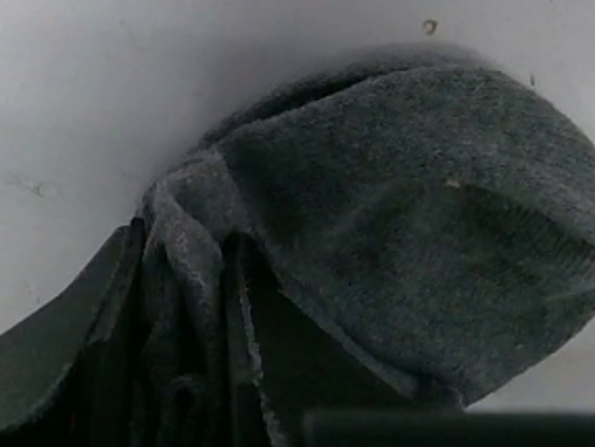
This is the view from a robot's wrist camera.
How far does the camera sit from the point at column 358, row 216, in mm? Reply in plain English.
Measured from the camera, the point at column 358, row 216 is 146 mm away.
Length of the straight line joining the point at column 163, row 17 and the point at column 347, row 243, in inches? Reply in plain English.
The distance separating the point at column 163, row 17 and the point at column 347, row 243 is roughly 2.1 in.
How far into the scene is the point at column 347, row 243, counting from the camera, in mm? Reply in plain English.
From where the picture was taken, the point at column 347, row 243 is about 151 mm away.
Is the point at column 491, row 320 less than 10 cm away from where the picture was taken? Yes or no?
No
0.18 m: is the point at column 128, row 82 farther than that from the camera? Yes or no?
No
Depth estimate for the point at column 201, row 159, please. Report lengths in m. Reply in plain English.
From where the picture was taken, the point at column 201, row 159 is about 0.143 m away.
